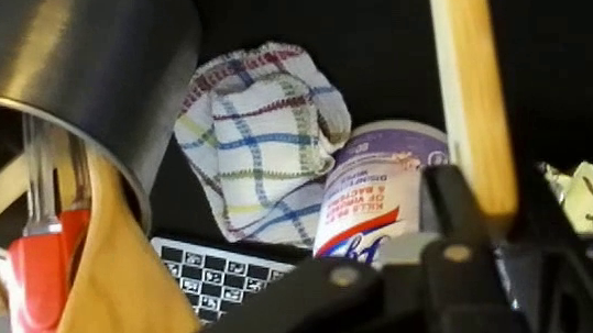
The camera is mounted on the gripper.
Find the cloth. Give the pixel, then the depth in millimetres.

(262, 139), 584 millimetres

